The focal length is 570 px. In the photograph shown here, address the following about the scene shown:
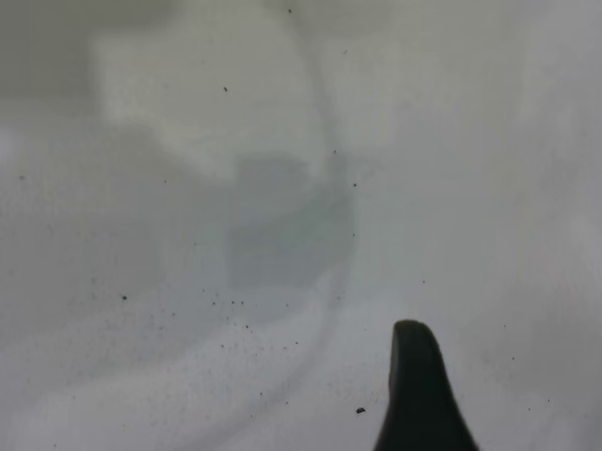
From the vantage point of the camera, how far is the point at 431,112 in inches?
7.98

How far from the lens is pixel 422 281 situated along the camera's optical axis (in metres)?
0.23

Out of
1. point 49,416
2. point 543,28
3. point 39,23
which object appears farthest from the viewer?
point 543,28

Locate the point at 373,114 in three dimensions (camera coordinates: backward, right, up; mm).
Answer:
(-192, 22, 40)

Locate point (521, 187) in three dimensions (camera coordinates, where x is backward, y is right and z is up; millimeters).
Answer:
(-234, 86, 18)

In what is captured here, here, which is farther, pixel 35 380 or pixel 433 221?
pixel 433 221

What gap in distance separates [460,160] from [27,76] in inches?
5.71

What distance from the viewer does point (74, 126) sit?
153 mm

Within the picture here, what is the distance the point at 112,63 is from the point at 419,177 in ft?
0.36

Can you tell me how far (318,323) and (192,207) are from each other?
66 mm

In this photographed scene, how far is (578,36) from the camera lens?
0.22m

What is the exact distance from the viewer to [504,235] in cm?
23.8

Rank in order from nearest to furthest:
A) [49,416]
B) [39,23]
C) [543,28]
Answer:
[39,23]
[49,416]
[543,28]

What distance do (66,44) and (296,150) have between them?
0.07 meters

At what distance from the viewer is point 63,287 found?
0.537 feet

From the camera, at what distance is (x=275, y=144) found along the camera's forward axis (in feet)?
0.59

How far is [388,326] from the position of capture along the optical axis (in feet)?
0.73

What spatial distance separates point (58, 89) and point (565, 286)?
22.5 cm

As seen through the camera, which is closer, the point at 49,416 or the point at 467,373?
the point at 49,416

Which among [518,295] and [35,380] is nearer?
[35,380]

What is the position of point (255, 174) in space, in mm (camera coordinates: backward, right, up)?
(-180, -16, 18)

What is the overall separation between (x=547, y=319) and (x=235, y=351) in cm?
15.3

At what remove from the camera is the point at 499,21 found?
0.20 meters
